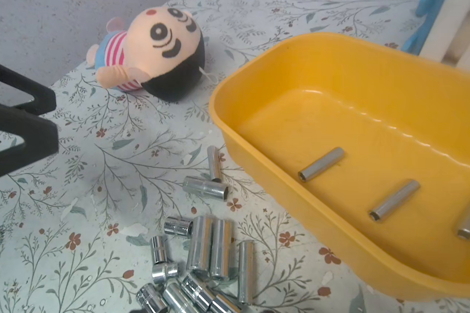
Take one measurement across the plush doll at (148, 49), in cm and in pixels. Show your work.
Real size ≈ 15.9 cm
Edge pixels: (103, 39), (204, 62)
Size in pixels = √((204 − 103)² + (62 − 39)²) = 104 px
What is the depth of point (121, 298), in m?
0.23
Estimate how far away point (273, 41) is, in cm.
40.6
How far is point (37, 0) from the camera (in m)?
0.51
